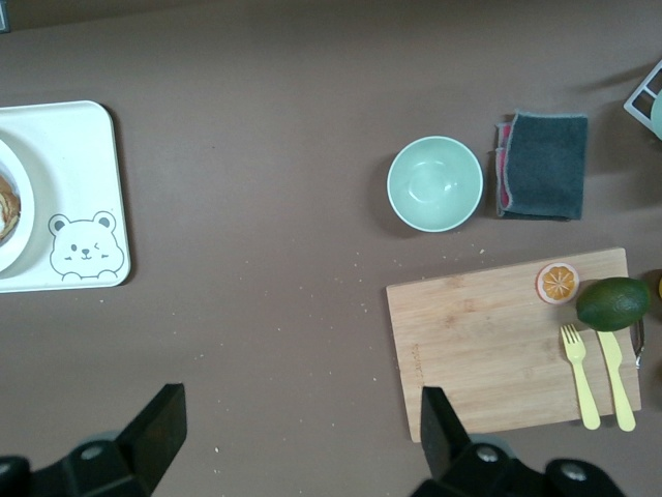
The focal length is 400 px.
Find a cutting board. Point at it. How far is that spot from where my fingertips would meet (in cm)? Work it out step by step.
Where the fingertips would meet: at (307, 396), depth: about 16.4 cm
Cutting board: at (477, 335), depth: about 56.4 cm
Forward = object depth - fingertip depth = 56.4 - 16.4 = 40.0 cm
Right of the fingertips: about 21.4 cm
Down from the fingertips: about 6.1 cm
Total distance = sqrt(forward^2 + right^2 + down^2) = sqrt(40.0^2 + 21.4^2 + 6.1^2) = 45.8 cm
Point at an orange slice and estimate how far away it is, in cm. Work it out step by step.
Pixel: (557, 282)
Edge pixels: (536, 283), (578, 283)
Apparent span = 578 - 536 = 42 px
Physical span: about 5.7 cm
Distance = focal length * physical span / apparent span = 400 * 5.7 / 42 = 54.3 cm
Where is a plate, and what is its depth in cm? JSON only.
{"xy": [12, 170], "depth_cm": 57.6}
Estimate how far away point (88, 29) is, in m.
0.56
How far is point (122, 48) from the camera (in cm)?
56.0
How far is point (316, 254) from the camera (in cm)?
57.8
